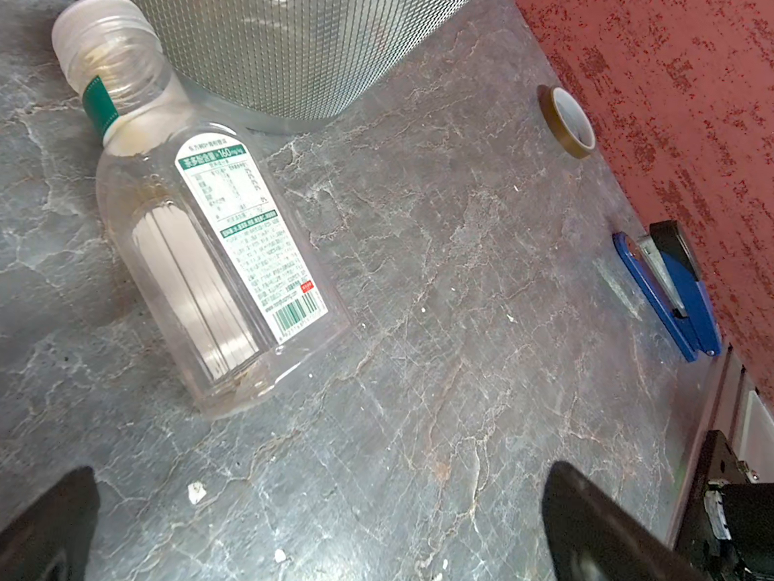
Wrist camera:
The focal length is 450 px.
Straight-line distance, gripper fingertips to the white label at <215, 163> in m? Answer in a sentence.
I'd put it at 0.112 meters.
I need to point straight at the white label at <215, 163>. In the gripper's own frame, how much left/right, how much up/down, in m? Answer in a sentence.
Go 0.037 meters to the left and 0.034 meters up.
